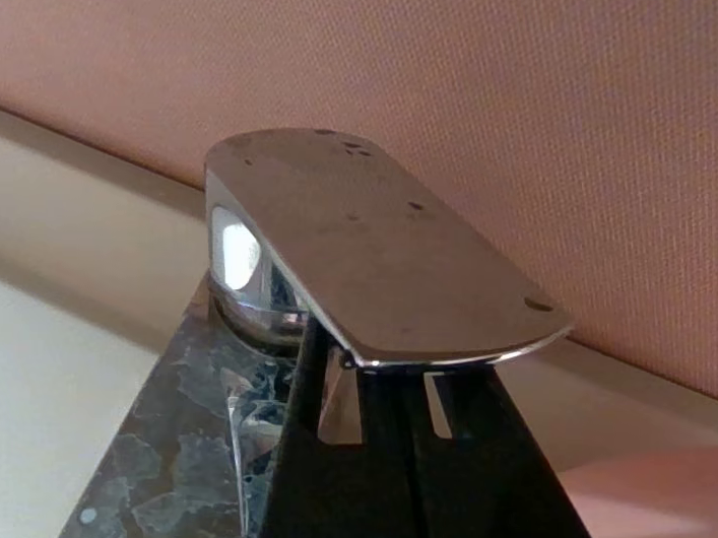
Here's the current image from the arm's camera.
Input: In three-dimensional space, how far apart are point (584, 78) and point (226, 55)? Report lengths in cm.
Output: 10.0 centimeters.
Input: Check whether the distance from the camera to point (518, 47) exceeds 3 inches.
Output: Yes.
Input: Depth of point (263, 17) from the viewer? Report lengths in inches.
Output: 7.1 inches.
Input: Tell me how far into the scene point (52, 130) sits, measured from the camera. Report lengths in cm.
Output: 24.4 centimeters.
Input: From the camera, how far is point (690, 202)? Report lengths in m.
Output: 0.168 meters.
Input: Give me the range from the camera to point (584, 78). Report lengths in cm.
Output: 15.9 centimeters.
